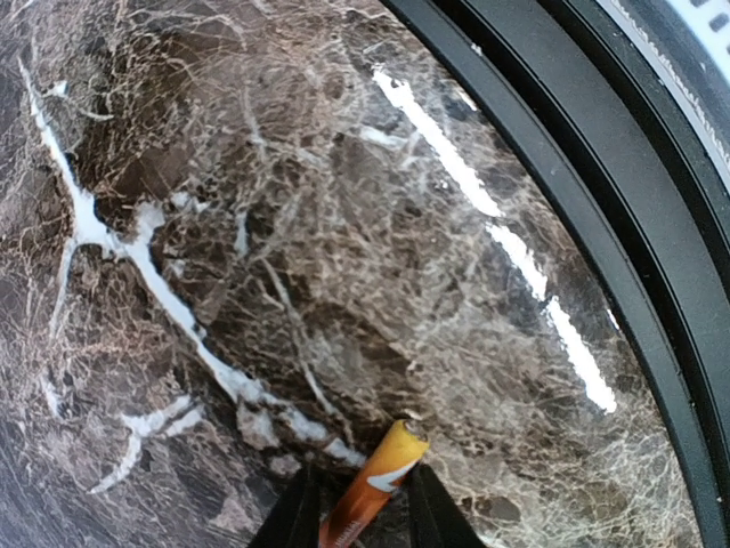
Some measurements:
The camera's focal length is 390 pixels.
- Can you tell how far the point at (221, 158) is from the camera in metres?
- I'd say 0.099 metres.
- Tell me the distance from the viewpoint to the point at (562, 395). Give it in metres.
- I'd say 0.090 metres.
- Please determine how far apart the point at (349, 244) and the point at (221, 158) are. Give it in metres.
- About 0.042 metres.
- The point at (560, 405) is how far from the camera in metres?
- About 0.090 metres from the camera.
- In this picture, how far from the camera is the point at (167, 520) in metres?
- 0.104 metres or so.
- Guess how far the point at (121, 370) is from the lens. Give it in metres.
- The depth is 0.104 metres.
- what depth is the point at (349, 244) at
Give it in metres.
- Approximately 0.095 metres.
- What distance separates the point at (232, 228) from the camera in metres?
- About 0.099 metres.
